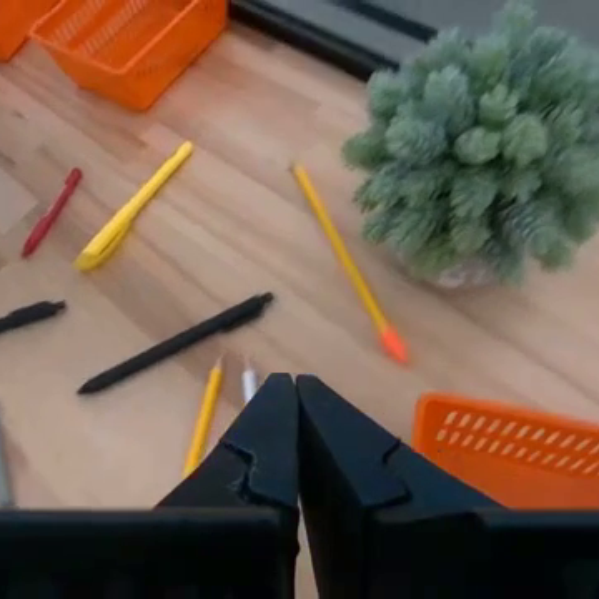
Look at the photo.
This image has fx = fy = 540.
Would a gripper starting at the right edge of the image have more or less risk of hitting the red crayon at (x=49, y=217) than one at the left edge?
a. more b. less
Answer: b
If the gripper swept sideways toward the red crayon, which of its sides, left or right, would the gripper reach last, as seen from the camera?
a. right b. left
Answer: b
